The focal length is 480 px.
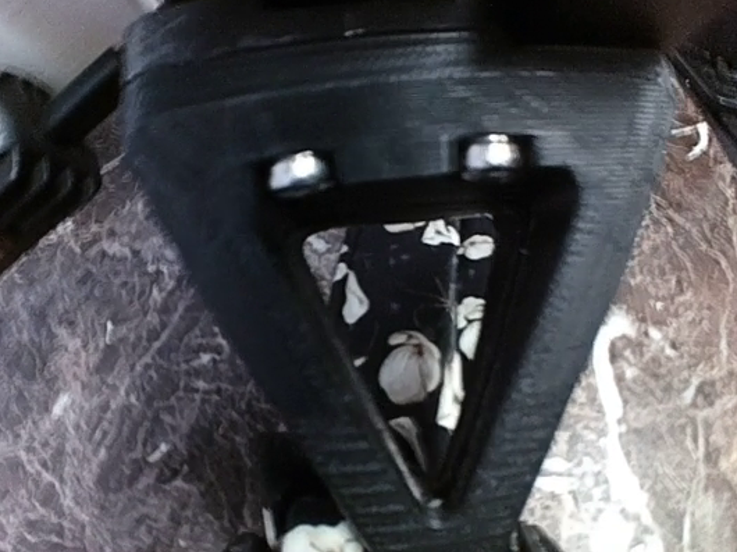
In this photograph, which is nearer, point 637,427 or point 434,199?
point 434,199

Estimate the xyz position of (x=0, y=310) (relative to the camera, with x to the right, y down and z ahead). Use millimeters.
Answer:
(-146, 12, 150)

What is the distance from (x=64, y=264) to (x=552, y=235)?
183 mm

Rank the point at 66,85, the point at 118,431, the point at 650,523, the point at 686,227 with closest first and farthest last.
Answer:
the point at 66,85 < the point at 650,523 < the point at 118,431 < the point at 686,227

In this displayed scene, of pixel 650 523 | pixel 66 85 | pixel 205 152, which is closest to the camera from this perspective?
pixel 205 152

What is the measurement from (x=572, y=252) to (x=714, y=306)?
5.15 inches

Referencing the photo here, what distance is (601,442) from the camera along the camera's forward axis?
0.11 m

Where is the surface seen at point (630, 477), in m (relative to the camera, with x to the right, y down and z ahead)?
(0.067, 0.051, 0.102)

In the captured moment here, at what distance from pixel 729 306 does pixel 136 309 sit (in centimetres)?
20.7

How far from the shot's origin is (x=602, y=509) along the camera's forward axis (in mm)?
97

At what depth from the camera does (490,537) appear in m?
0.06

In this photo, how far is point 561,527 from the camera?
0.10 meters

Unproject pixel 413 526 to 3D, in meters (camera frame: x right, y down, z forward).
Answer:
(0.006, 0.035, 0.060)

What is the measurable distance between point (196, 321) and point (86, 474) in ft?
0.19

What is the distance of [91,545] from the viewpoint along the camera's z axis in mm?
94

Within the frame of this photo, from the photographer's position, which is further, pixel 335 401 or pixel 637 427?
pixel 637 427

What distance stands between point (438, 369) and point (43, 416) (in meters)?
0.12

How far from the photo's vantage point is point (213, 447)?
11.4 centimetres

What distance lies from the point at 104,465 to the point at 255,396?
0.05 m

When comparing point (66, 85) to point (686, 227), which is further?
point (686, 227)

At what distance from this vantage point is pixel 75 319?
0.478 ft

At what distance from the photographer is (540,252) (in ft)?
0.18

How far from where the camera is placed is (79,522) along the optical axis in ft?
0.32
